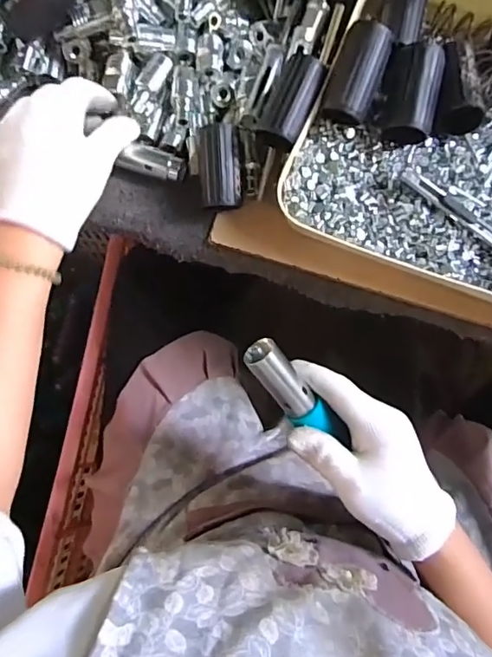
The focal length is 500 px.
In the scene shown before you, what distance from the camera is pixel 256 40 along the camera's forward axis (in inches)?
16.86

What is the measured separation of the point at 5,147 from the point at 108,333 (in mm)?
301

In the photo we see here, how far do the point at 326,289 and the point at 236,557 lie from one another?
0.713 feet

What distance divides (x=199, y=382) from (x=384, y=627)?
330 millimetres

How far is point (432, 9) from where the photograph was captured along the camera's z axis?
397mm

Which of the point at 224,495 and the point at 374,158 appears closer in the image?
the point at 374,158

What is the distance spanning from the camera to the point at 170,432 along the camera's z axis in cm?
52.4

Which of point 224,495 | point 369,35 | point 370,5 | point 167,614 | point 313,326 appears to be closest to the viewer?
point 167,614

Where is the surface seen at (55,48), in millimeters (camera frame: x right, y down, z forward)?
(-163, -239, 425)

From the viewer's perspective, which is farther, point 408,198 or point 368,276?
point 368,276

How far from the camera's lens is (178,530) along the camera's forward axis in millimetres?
448

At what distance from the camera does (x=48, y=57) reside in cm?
42.7

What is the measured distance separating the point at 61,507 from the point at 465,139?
554 mm

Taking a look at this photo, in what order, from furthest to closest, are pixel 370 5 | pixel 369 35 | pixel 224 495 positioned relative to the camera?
pixel 224 495
pixel 370 5
pixel 369 35

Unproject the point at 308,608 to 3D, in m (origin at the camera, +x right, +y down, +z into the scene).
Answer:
(0.034, 0.150, 0.268)

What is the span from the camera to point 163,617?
25.4 cm

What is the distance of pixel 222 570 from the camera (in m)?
0.289

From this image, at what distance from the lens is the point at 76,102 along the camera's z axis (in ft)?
1.193

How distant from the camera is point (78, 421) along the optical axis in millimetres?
597

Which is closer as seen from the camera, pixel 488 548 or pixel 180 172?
pixel 180 172

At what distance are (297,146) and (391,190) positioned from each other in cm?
7.7

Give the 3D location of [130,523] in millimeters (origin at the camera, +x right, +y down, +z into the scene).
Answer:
(-111, 187, 479)

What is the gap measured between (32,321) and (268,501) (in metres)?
0.249
